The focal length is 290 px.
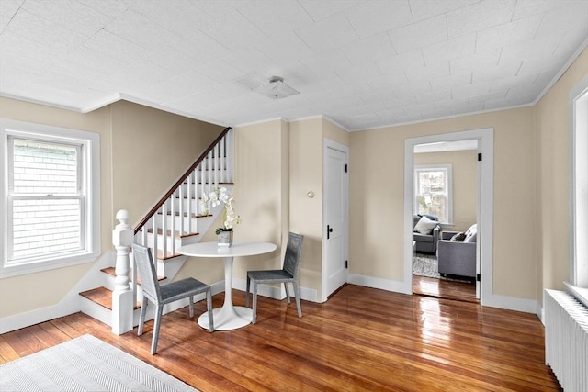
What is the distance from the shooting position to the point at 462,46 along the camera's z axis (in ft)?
6.57

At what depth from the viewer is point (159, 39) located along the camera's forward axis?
1.88 meters

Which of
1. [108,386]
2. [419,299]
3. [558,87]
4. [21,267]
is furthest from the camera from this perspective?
[419,299]

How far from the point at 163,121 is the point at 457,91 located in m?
3.93

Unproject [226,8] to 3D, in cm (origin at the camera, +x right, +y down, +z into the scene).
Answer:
(-36, -101, 158)

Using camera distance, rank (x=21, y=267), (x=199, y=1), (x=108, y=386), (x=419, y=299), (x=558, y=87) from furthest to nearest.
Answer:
(x=419, y=299), (x=21, y=267), (x=558, y=87), (x=108, y=386), (x=199, y=1)

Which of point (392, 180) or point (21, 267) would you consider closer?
point (21, 267)

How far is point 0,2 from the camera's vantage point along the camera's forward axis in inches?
60.2

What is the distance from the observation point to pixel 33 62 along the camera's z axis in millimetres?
2221

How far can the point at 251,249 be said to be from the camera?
3.24 metres

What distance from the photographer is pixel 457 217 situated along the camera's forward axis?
280 inches

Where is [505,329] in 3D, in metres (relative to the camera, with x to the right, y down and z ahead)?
(2.17, 1.36, 3.00)

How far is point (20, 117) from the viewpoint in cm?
300

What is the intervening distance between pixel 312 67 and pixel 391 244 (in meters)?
2.90

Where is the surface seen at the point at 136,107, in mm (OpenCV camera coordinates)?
(-2181, -1221, 4055)

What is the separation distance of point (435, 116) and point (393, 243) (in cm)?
183

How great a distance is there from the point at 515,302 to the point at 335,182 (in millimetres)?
2606

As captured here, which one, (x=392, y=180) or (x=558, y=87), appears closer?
(x=558, y=87)

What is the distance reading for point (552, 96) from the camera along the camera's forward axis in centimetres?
271

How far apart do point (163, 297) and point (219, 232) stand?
90 centimetres

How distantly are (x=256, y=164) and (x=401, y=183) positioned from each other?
208 cm

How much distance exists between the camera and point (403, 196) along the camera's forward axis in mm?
4172

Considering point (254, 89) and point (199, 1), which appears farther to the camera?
point (254, 89)
